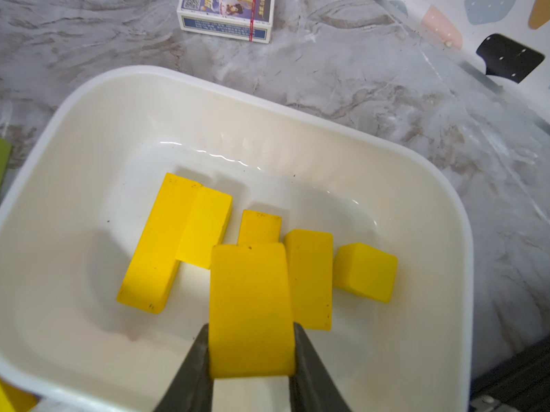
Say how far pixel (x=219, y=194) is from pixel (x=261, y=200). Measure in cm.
Around 4.0 cm.
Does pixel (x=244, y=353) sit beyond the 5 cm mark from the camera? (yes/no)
Yes
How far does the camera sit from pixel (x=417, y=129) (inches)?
9.2 in or so.
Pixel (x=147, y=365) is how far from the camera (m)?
Estimated at 0.121 m.
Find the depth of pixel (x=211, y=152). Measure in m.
Depth: 0.187 m.
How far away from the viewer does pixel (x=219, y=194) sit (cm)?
That's 15.7 cm.
